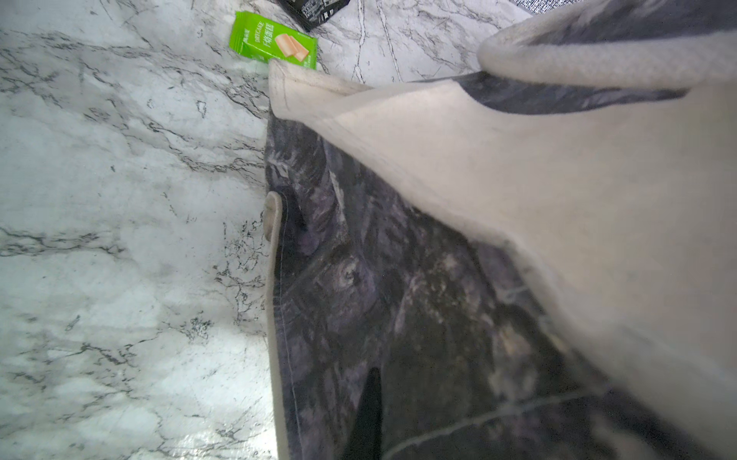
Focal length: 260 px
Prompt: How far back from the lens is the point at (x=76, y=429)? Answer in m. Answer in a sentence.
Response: Relative to the camera, the point at (x=76, y=429) sits at a depth of 0.171 metres.

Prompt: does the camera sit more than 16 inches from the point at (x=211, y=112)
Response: no

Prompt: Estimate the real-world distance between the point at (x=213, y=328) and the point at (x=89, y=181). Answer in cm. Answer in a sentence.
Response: The distance of the point at (x=213, y=328) from the point at (x=89, y=181) is about 14.1 centimetres.

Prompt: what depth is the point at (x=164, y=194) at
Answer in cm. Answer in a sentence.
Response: The point at (x=164, y=194) has a depth from the camera of 21.1 centimetres.

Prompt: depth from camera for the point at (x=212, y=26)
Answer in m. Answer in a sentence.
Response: The range from the camera to the point at (x=212, y=26) is 0.250 metres.

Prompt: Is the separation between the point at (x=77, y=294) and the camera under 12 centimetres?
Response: no

